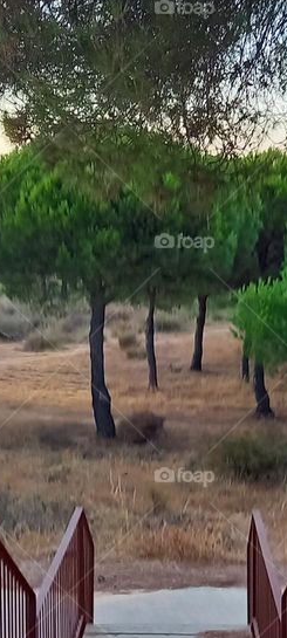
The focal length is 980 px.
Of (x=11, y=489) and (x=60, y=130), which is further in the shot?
(x=11, y=489)

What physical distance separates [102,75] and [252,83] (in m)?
0.92

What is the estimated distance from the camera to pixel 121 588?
31.3 feet

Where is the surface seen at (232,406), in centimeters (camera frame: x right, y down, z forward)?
(225, 224, 2474)

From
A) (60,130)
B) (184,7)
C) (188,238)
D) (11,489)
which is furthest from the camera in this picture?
(188,238)

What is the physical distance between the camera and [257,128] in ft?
20.7

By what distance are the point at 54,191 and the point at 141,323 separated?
15.4 metres

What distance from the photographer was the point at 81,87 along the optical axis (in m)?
5.94

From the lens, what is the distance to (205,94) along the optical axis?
19.8 ft

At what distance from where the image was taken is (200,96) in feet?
19.9

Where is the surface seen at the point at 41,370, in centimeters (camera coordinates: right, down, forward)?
(-282, 145, 2729)

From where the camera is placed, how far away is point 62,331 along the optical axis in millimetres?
30308

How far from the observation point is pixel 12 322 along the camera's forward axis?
3354 cm

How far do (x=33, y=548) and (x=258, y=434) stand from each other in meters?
10.5

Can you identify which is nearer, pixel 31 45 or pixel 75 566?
pixel 31 45

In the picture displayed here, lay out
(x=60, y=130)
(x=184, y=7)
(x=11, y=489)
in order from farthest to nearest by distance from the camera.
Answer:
(x=11, y=489), (x=60, y=130), (x=184, y=7)

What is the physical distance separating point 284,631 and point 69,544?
1741 millimetres

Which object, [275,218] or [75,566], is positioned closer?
[75,566]

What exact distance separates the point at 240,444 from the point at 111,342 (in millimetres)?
14646

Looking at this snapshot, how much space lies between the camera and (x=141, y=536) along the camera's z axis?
11.6 meters

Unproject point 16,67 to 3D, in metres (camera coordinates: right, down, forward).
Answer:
(-0.75, -1.48, 6.00)

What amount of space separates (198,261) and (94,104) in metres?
14.4

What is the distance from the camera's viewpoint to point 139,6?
544 centimetres
